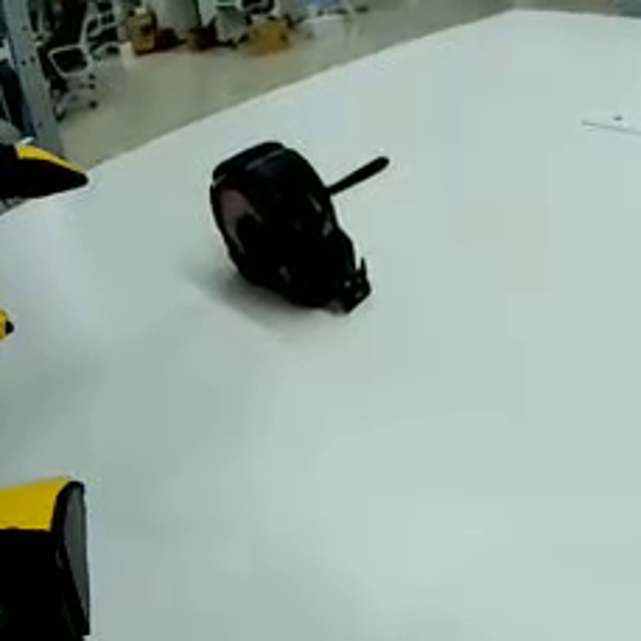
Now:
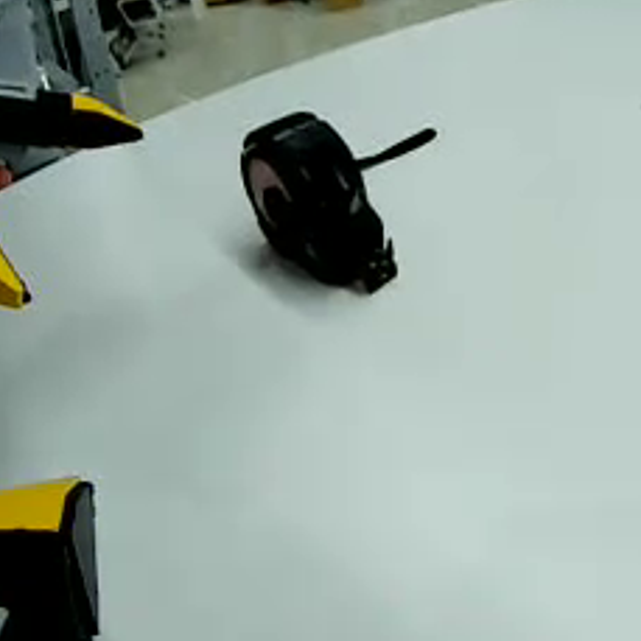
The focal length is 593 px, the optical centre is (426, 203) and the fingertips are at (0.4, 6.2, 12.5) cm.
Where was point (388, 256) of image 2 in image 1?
[362, 275]
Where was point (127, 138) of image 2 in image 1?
[75, 184]
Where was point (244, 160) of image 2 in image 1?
[214, 191]
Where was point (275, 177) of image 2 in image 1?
[248, 205]
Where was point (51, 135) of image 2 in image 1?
out of view
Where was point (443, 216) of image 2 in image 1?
[409, 237]
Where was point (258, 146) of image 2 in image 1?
[229, 177]
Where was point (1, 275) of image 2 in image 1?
out of view
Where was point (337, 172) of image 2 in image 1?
[309, 196]
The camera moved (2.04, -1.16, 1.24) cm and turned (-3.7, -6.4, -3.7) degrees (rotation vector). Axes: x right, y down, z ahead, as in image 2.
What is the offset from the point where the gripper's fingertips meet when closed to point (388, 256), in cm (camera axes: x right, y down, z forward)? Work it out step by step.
Same point in image 1: (362, 275)
Lens distortion: small
Corrected for the turn = (362, 275) rotated by (3.7, 6.4, 3.7) degrees = (425, 234)
Parallax in x = 425 - 388 = 37 px
Pixels from centre = 425 - 426 = -1 px
Depth = (focal length * move right - pixels from centre * move ahead) / parallax = (593 * 2.04 - (-1) * 1.24) / 37 = (1209.72 - (-1.24)) / 37 = 1210.96 / 37 = 32.7 cm
Right of the camera = (x - centre x) * depth / focal length = (388 - 426) * 32.7 / 593 = -2.1 cm
Down from the camera = (y - centre y) * depth / focal length = (256 - 203) * 32.7 / 593 = 2.9 cm
Offset = (right, down, depth) - fingertips = (-2.1, 2.9, 32.7) - (0.4, 6.2, 12.5) = (-2.5, -3.3, 20.2) cm
Between the fingers? no
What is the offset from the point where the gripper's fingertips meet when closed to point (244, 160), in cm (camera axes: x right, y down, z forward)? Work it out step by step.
Same point in image 1: (214, 191)
Lens distortion: too large to triangulate
Depth: about 34.3 cm
Right of the camera: about -10.9 cm
Down from the camera: about -2.5 cm
Offset = (right, down, depth) - fingertips = (-10.9, -2.5, 34.3) - (0.4, 6.2, 12.5) = (-11.3, -8.7, 21.8) cm
Between the fingers? no
